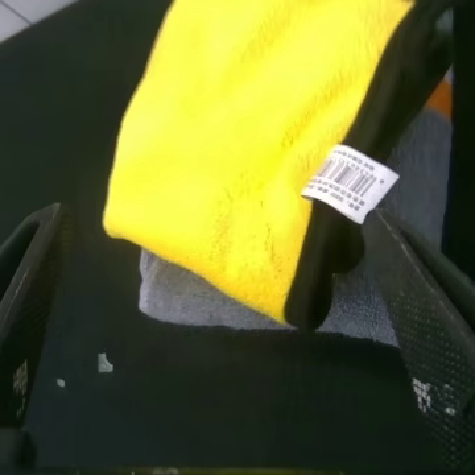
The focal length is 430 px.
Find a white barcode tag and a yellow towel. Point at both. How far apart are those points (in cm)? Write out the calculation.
White barcode tag: pixel (351, 184), depth: about 15.0 cm
Yellow towel: pixel (239, 116), depth: about 19.1 cm
Difference across the image: about 4.9 cm
Depth difference = 19.1 - 15.0 = 4.1 cm
Total distance = sqrt(difference across the image^2 + depth difference^2) = sqrt(4.9^2 + 4.1^2) = 6.4 cm
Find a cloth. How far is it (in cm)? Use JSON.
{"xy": [181, 298], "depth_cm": 22.8}
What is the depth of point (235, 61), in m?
0.198
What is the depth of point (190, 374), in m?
0.264
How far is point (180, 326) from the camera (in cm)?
27.9
